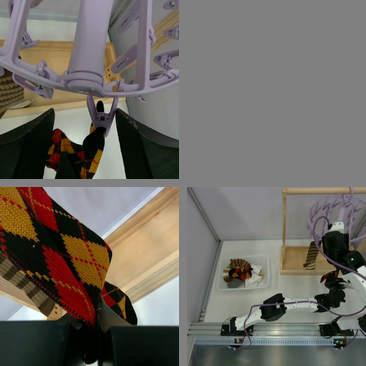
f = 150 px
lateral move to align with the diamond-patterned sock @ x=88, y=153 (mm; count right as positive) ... 4
